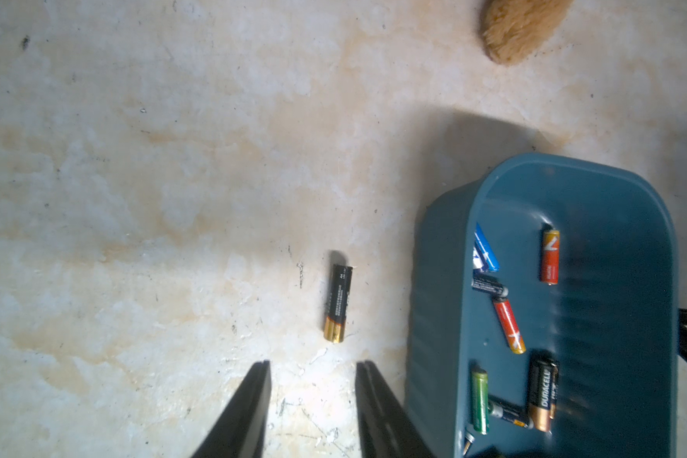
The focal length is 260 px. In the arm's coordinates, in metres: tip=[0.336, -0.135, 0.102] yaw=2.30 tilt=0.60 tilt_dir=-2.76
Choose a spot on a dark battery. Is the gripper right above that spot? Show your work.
Dark battery: pixel (335, 325)
Where the gripper would land: (291, 316)
Offset right in the image ≈ 0.029 m
Offset up in the image ≈ -0.004 m
Image right, in the arm's axes = (cos(yaw), sin(yaw)) = (cos(2.30), sin(2.30)) = (-0.666, 0.746)
Image up, in the arm's axes = (-sin(yaw), cos(yaw)) = (-0.746, -0.666)
Move = offset right × image right + offset up × image up = 0.029 × (-0.666, 0.746) + (-0.004) × (-0.746, -0.666) = (-0.016, 0.024) m
Target = tip + move = (0.336, -0.135) + (-0.016, 0.024) = (0.320, -0.111) m
Length of the move = √((-0.016)² + 0.024²) = 0.029 m
Lined up (within 0.02 m)? 0.029 ≥ 0.02, so no
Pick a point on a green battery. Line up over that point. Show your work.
Green battery: pixel (479, 378)
Where the gripper would land: (291, 316)
Offset right in the image ≈ 0.146 m
Offset up in the image ≈ -0.048 m
Image right, in the arm's axes = (cos(yaw), sin(yaw)) = (cos(2.30), sin(2.30)) = (-0.666, 0.746)
Image up, in the arm's axes = (-sin(yaw), cos(yaw)) = (-0.746, -0.666)
Move = offset right × image right + offset up × image up = 0.146 × (-0.666, 0.746) + (-0.048) × (-0.746, -0.666) = (-0.061, 0.141) m
Target = tip + move = (0.336, -0.135) + (-0.061, 0.141) = (0.275, 0.006) m
Length of the move = √((-0.061)² + 0.141²) = 0.154 m
Lined up before the move (within 0.02 m)? 0.154 ≥ 0.02, so no
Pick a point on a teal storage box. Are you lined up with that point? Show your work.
Teal storage box: pixel (603, 318)
Where the gripper would land: (291, 316)
Offset right in the image ≈ 0.240 m
Offset up in the image ≈ -0.006 m
Image right, in the arm's axes = (cos(yaw), sin(yaw)) = (cos(2.30), sin(2.30)) = (-0.666, 0.746)
Image up, in the arm's axes = (-sin(yaw), cos(yaw)) = (-0.746, -0.666)
Move = offset right × image right + offset up × image up = 0.240 × (-0.666, 0.746) + (-0.006) × (-0.746, -0.666) = (-0.155, 0.183) m
Target = tip + move = (0.336, -0.135) + (-0.155, 0.183) = (0.181, 0.048) m
Length of the move = √((-0.155)² + 0.183²) = 0.240 m
Lined up (within 0.02 m)? 0.240 ≥ 0.02, so no
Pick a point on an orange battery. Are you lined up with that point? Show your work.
Orange battery: pixel (551, 234)
Where the gripper would land: (291, 316)
Offset right in the image ≈ 0.220 m
Offset up in the image ≈ 0.056 m
Image right, in the arm's axes = (cos(yaw), sin(yaw)) = (cos(2.30), sin(2.30)) = (-0.666, 0.746)
Image up, in the arm's axes = (-sin(yaw), cos(yaw)) = (-0.746, -0.666)
Move = offset right × image right + offset up × image up = 0.220 × (-0.666, 0.746) + 0.056 × (-0.746, -0.666) = (-0.188, 0.127) m
Target = tip + move = (0.336, -0.135) + (-0.188, 0.127) = (0.148, -0.008) m
Length of the move = √((-0.188)² + 0.127²) = 0.227 m
Lined up (within 0.02 m)? 0.227 ≥ 0.02, so no
